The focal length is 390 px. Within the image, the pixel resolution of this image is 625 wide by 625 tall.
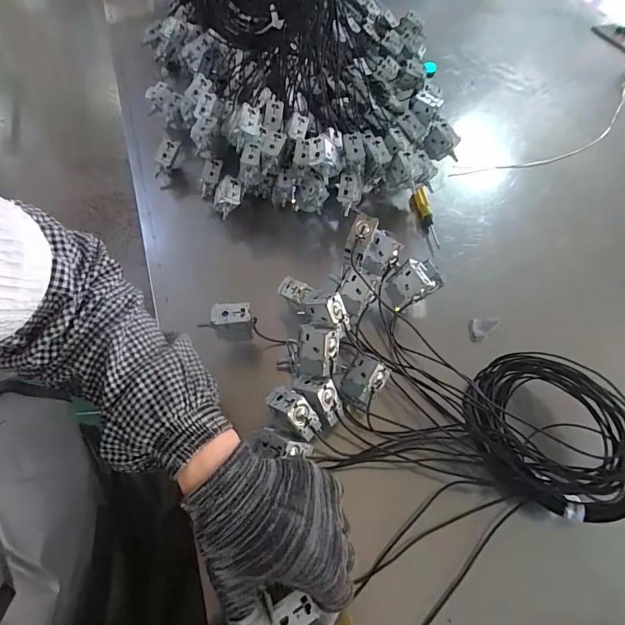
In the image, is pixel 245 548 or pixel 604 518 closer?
pixel 245 548

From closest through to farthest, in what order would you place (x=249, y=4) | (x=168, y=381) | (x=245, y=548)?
(x=245, y=548)
(x=168, y=381)
(x=249, y=4)

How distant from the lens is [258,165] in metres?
0.502

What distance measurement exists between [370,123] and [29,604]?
27.28 inches

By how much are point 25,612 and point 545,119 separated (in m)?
0.945

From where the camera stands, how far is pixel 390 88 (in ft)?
2.328

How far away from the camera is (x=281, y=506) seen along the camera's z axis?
0.885 feet

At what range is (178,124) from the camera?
2.113 feet

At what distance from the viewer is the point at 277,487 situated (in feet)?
0.925

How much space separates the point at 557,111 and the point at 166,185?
2.456ft

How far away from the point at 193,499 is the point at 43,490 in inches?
3.58

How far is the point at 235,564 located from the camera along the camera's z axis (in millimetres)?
253

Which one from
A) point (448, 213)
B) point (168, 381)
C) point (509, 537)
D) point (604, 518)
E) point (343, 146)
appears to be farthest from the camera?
point (448, 213)

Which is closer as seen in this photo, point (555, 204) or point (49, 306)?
point (49, 306)

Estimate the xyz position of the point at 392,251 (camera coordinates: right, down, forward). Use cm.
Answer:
(9.2, -7.0, 45.0)

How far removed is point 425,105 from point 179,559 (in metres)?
0.632

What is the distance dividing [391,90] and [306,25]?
19.6 cm

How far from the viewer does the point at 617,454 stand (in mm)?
350

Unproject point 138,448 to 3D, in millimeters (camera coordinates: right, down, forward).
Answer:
(-123, 96, 278)

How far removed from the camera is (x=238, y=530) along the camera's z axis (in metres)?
0.258

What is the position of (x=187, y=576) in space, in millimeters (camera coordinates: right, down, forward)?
(-116, 244, 363)

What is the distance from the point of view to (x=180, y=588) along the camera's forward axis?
1.170 feet
